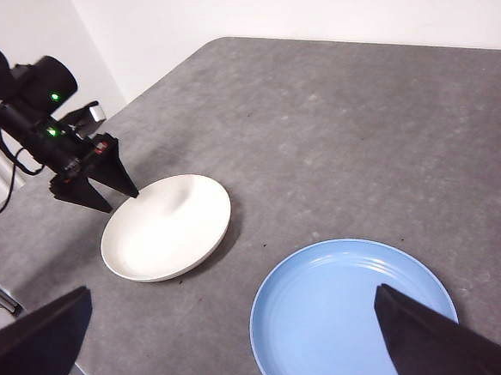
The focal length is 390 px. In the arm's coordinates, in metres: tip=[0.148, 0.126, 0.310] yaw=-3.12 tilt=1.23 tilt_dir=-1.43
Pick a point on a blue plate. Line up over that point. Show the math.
Blue plate: pixel (320, 352)
Spot straight below the gripper: below the image
Gap right in the image ≈ 0.001 m
Gap up in the image ≈ 0.122 m
Image right, in the arm's axes = (cos(yaw), sin(yaw)) = (cos(-3.12), sin(-3.12)) = (-1.000, -0.022)
Image up, in the arm's axes = (-sin(yaw), cos(yaw)) = (0.022, -1.000)
Move = gap right × image right + gap up × image up = 0.001 × (-1.000, -0.022) + 0.122 × (0.022, -1.000) = (0.002, -0.122) m
Goal = tip + move = (0.148, 0.126) + (0.002, -0.122) = (0.150, 0.004) m
Distance to move = √(0.002² + (-0.122)²) = 0.122 m
Lined up already (within 0.02 m)? 0.122 ≥ 0.02, so no
